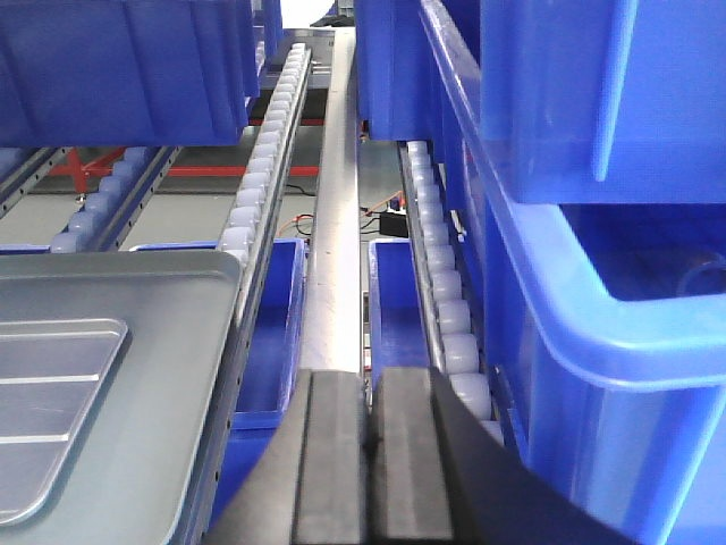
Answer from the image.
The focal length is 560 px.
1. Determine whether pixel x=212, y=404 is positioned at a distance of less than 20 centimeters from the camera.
no
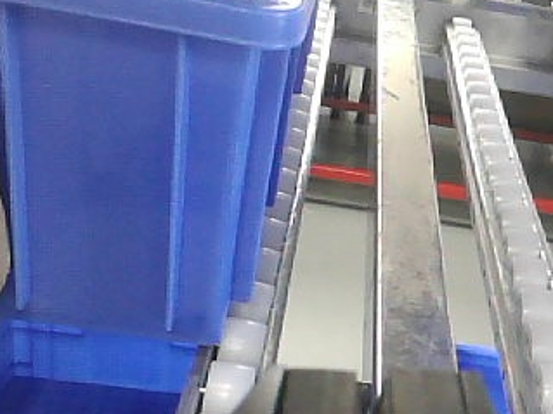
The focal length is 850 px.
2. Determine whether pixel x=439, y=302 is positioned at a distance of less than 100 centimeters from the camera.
yes
